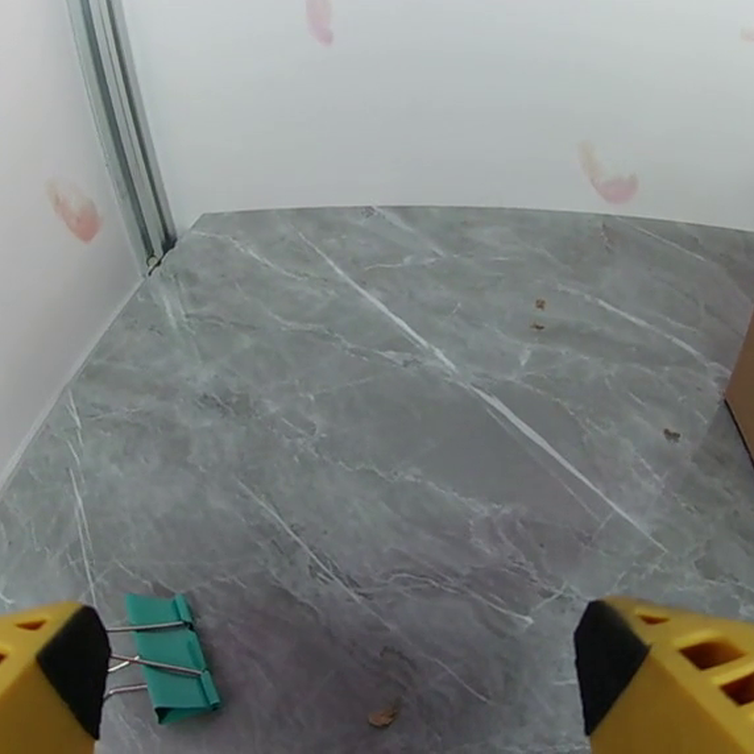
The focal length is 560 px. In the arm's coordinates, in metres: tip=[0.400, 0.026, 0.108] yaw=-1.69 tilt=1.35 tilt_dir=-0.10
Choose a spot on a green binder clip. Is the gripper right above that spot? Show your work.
Green binder clip: pixel (161, 651)
Where the gripper would land: (382, 739)
Error right in the picture ≈ -0.079 m
Error up in the picture ≈ 0.028 m
Picture right, in the arm's axes = (cos(yaw), sin(yaw)) = (cos(-1.69), sin(-1.69)) = (-0.119, -0.993)
Picture up, in the arm's axes = (-sin(yaw), cos(yaw)) = (0.993, -0.119)
Move = error right × picture right + error up × picture up = -0.079 × (-0.119, -0.993) + 0.028 × (0.993, -0.119) = (0.037, 0.075) m
Goal = tip + move = (0.400, 0.026) + (0.037, 0.075) = (0.437, 0.101) m
Distance to move = √(0.037² + 0.075²) = 0.084 m
Lined up (within 0.02 m)? 0.084 ≥ 0.02, so no
